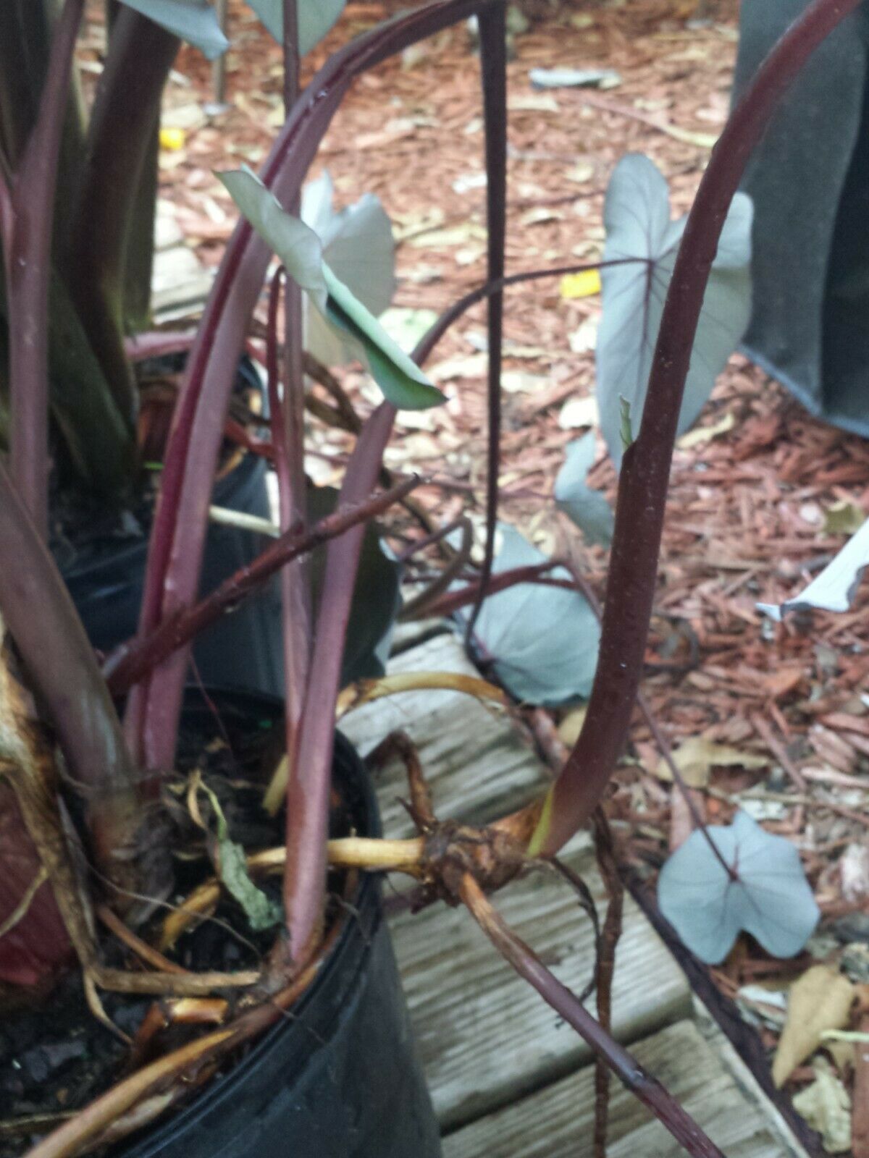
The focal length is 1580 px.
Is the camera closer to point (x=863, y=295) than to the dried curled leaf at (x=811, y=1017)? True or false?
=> False
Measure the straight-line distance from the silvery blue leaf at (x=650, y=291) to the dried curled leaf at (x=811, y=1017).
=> Best guess: 54.3 centimetres.
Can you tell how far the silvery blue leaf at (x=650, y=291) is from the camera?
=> Maybe 103.5 centimetres.
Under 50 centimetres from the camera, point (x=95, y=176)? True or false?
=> False
